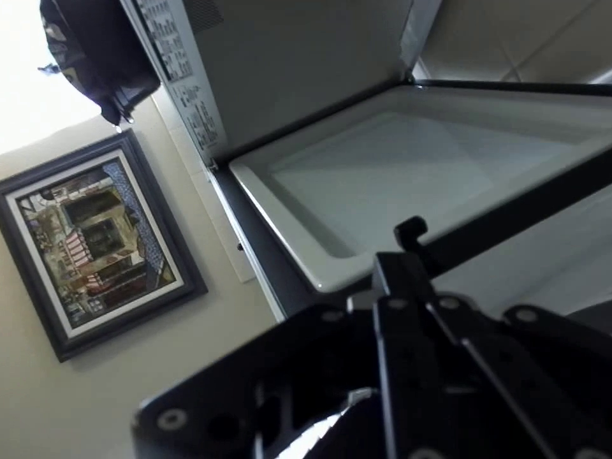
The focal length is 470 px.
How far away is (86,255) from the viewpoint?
5.128ft

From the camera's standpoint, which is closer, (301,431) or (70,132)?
(301,431)

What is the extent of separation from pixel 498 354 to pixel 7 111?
5.984 ft

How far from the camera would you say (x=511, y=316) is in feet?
0.390

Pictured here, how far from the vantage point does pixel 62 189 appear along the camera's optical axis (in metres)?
1.554

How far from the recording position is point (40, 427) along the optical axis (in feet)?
5.081

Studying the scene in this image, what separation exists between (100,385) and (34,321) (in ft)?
0.993

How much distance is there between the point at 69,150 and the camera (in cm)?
158.8

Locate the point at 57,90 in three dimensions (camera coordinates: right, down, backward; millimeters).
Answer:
(-832, -467, -1575)

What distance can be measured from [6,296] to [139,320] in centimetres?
43.1

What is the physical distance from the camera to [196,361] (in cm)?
163.2

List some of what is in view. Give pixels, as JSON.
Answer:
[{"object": "latch hook", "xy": [411, 231]}, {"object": "door", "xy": [420, 166]}]

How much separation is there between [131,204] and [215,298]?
43.3 cm

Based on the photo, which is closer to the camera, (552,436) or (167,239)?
(552,436)

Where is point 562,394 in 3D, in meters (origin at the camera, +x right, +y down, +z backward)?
(0.047, 0.030, -0.085)

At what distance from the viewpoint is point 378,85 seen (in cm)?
58.6

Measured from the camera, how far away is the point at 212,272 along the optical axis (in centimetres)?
165.2
